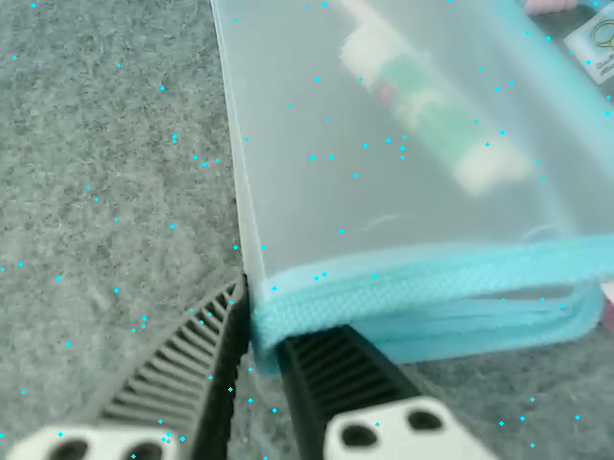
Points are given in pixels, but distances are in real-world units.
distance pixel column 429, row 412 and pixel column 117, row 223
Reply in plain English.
The Euclidean distance from pixel column 429, row 412 to pixel column 117, row 223 measures 13.8 cm.
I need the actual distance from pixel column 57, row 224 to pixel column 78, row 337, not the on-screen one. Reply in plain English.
The segment joining pixel column 57, row 224 and pixel column 78, row 337 has a length of 4.5 cm.
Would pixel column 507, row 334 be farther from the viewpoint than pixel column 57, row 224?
No
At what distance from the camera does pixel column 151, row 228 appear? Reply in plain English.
Along the camera's viewing axis, pixel column 151, row 228 is 17.0 cm out.
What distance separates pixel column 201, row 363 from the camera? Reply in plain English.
The distance between the camera and pixel column 201, row 363 comes out to 8.9 cm.
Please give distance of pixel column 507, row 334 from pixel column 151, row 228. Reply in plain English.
Measured in 3D, the distance from pixel column 507, row 334 to pixel column 151, row 228 is 13.5 cm.
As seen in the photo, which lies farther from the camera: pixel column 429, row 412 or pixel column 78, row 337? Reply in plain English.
Of pixel column 429, row 412 and pixel column 78, row 337, the one farther from the camera is pixel column 78, row 337.
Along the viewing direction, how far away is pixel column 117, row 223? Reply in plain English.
By my estimate, pixel column 117, row 223 is 17.1 cm from the camera.
